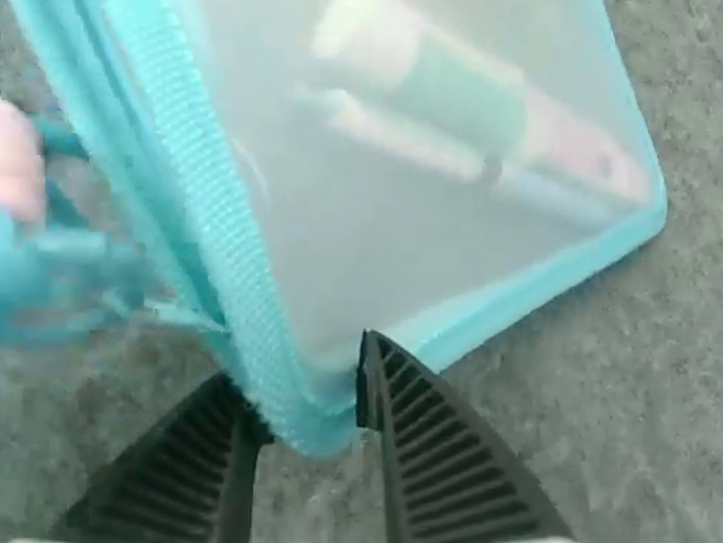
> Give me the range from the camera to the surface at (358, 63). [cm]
17.0 cm.
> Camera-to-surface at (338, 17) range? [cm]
16.8 cm.
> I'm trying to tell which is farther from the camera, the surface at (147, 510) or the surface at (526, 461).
The surface at (526, 461).
